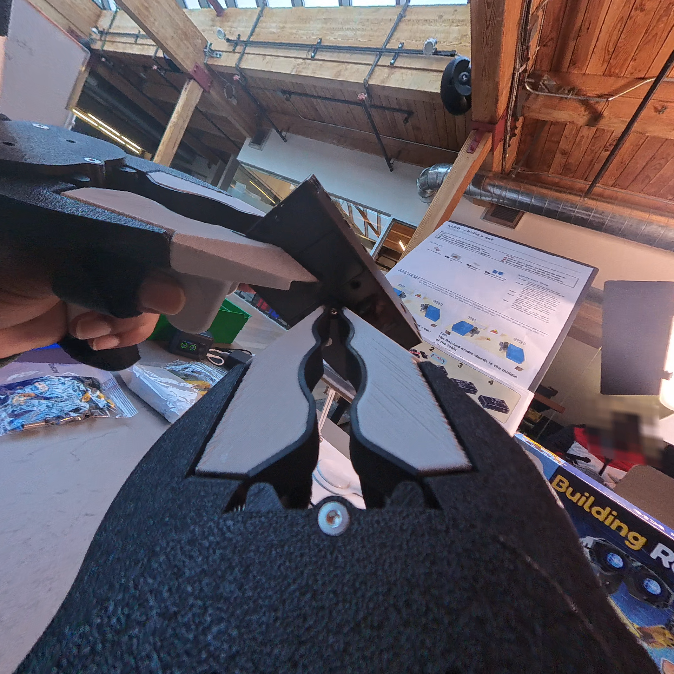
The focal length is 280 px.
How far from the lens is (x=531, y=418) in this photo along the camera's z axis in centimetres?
279.3

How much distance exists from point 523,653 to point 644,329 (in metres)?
0.571

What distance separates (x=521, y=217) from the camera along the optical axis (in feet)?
11.365

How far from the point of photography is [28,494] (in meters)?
0.242

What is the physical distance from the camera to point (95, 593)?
46 mm

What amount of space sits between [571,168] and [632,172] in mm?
526

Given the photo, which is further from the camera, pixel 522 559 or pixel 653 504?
pixel 653 504

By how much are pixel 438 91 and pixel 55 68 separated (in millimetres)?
2991

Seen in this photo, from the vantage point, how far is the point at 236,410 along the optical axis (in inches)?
3.07

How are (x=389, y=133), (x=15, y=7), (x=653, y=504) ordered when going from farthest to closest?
(x=389, y=133)
(x=15, y=7)
(x=653, y=504)

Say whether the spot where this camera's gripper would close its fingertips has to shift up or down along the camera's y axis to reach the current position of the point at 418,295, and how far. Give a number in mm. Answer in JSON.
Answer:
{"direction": "up", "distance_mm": 57}

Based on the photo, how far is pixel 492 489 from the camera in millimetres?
60

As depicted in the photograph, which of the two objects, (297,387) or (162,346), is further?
(162,346)

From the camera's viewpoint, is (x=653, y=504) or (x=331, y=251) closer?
(x=331, y=251)

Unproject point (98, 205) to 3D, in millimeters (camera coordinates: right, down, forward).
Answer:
(-89, -49, 105)

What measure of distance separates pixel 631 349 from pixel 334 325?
546 mm

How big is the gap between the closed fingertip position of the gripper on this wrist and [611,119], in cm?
341.0

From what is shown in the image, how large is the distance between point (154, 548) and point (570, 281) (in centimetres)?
62.4

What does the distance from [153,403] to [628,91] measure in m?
3.583

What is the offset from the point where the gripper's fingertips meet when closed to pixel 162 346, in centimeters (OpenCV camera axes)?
(-37.1, 3.5, 44.7)

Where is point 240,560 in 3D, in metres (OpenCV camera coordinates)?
(-0.016, 0.037, 0.046)

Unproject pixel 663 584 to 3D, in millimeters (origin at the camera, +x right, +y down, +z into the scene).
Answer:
(337, 255, 291)

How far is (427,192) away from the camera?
3.567 meters

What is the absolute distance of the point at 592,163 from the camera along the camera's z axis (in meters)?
2.982

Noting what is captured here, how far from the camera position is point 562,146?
2979mm

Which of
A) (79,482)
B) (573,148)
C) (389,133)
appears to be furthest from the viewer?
(389,133)

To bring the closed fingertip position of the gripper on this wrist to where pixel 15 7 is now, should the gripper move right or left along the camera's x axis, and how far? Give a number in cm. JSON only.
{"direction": "left", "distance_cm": 162.2}
